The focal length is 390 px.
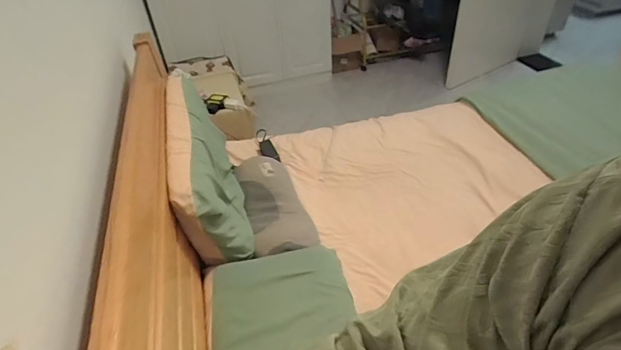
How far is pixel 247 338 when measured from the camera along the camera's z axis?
89.0cm

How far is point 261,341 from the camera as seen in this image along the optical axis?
0.893 meters

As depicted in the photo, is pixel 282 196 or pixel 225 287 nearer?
pixel 225 287

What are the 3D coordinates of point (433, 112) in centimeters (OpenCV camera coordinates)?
(57.0, -29.0, 179.2)

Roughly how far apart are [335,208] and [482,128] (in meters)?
0.749

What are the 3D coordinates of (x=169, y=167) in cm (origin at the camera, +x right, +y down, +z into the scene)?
(-35.4, -1.9, 97.4)

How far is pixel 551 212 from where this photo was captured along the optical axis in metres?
0.248

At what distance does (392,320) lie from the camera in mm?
342

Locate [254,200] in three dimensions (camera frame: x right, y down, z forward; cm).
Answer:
(-18.9, 8.7, 130.4)

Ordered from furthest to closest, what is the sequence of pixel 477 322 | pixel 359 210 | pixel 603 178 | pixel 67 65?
1. pixel 359 210
2. pixel 67 65
3. pixel 477 322
4. pixel 603 178

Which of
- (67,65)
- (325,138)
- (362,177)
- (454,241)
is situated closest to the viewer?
(67,65)

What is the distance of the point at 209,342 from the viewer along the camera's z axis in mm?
903

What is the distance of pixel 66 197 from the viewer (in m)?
0.977

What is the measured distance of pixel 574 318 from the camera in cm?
21.7

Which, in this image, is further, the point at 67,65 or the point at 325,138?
the point at 325,138

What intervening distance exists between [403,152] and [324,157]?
320mm

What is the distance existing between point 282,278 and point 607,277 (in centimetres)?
87.0

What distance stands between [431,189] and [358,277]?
468 mm

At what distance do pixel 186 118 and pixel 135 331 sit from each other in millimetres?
679

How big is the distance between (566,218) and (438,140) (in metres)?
1.438

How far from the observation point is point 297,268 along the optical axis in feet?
3.489

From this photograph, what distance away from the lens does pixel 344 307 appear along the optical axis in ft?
3.201

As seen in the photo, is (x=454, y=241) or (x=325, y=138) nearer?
(x=454, y=241)
